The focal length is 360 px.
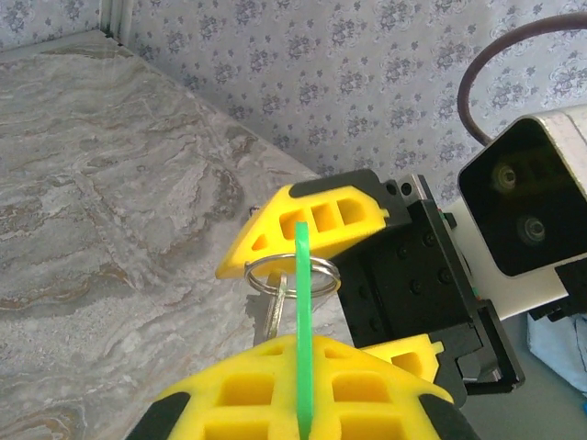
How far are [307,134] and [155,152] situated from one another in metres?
0.320

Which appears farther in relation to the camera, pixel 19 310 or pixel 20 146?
pixel 20 146

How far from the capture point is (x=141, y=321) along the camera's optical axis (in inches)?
15.76

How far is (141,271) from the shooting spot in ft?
1.431

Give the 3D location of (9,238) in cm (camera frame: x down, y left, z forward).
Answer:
(2.0, 30.9, 39.3)

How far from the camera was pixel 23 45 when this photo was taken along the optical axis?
0.600 meters

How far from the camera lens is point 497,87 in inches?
23.28

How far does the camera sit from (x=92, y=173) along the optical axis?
0.491m

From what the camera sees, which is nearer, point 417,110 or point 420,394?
point 420,394

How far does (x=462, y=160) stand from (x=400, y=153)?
115mm

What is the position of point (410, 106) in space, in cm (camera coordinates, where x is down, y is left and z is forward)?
(-20.8, -21.3, 65.4)

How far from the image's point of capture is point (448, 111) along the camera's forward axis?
2.088 feet

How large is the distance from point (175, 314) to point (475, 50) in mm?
595

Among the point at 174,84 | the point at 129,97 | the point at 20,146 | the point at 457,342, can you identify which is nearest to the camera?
the point at 457,342

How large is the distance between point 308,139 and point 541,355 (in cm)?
61.4

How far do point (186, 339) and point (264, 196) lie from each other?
27.9 centimetres

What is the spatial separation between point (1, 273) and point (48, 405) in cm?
14.5

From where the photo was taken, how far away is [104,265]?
42.0 centimetres

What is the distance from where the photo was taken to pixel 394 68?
627mm

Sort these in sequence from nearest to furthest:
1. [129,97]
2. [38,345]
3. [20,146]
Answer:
1. [38,345]
2. [20,146]
3. [129,97]

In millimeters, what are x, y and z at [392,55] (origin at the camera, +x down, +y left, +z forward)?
(-283, -171, 616)

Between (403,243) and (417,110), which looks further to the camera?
(417,110)

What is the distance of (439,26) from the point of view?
1.866 ft
